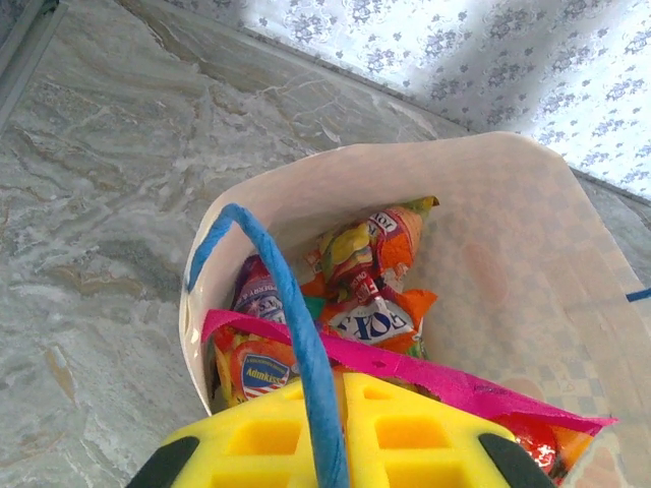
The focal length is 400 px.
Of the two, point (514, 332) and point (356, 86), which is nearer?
point (514, 332)

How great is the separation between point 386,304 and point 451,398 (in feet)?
0.37

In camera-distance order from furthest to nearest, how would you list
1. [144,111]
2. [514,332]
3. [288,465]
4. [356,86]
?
[356,86] → [144,111] → [514,332] → [288,465]

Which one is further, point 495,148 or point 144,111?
point 144,111

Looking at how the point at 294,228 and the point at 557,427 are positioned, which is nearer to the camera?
the point at 557,427

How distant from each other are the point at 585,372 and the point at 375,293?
0.506ft

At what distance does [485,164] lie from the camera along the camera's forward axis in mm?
274

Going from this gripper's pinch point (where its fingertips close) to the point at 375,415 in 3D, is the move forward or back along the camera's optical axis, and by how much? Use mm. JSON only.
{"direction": "back", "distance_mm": 24}

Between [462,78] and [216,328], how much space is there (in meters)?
0.55

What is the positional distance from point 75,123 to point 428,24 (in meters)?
0.45

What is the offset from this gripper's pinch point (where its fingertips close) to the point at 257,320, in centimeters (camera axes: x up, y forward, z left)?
(-0.7, 13.0, 4.2)

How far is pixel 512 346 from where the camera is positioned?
1.053 ft

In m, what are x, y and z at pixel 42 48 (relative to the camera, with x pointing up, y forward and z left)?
(0.212, 0.425, 0.311)

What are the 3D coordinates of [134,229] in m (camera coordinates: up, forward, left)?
(0.015, 0.397, 0.196)

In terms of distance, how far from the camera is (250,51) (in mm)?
538

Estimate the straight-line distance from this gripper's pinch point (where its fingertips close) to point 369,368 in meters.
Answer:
0.12

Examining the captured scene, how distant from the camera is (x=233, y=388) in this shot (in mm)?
234

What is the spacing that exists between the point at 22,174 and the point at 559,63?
677mm

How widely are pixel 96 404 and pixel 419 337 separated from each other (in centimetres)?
27.7

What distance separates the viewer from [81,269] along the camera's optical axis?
366mm

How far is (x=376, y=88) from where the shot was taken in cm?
62.0

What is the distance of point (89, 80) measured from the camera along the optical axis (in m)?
0.43

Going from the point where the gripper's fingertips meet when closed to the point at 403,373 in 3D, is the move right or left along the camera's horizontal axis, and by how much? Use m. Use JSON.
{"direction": "right", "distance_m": 0.036}

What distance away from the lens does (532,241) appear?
281mm

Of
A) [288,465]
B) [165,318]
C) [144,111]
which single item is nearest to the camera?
[288,465]

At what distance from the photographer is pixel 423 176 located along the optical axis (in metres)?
0.30

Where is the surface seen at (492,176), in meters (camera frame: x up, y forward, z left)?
(0.048, 0.281, -0.115)
